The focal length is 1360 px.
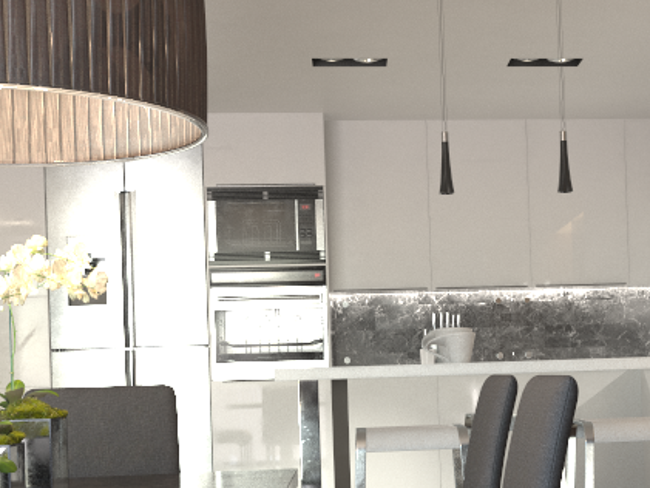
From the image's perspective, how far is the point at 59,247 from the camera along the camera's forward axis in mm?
8069

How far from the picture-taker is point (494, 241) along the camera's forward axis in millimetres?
8280

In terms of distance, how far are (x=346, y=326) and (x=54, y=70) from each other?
256 inches

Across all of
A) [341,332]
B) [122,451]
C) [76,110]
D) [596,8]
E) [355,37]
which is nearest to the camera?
[76,110]

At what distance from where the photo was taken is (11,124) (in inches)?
96.7

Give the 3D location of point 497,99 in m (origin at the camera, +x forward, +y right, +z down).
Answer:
(7.74, 0.98, -0.82)

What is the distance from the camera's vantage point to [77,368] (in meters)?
8.00

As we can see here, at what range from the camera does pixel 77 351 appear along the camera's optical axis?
26.3ft

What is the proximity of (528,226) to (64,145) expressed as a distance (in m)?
5.86

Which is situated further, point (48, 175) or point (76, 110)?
point (48, 175)

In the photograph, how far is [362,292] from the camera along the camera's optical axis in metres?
8.39

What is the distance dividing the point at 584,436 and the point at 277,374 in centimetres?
107

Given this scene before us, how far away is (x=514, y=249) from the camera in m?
8.27

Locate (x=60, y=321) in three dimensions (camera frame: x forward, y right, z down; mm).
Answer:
(8033, -1474, 454)

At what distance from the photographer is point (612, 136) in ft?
27.3

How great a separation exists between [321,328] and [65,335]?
144 cm

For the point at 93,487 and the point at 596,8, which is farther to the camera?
the point at 596,8

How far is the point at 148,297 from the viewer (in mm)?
8019

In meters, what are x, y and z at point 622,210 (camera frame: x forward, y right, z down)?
(8.28, 1.83, -0.21)

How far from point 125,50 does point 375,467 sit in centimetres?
594

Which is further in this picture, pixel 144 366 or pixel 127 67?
pixel 144 366

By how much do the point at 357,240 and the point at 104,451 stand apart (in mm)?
4934

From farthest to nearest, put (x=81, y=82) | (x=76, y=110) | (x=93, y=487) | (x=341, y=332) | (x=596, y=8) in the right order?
(x=341, y=332) > (x=596, y=8) > (x=93, y=487) > (x=76, y=110) > (x=81, y=82)
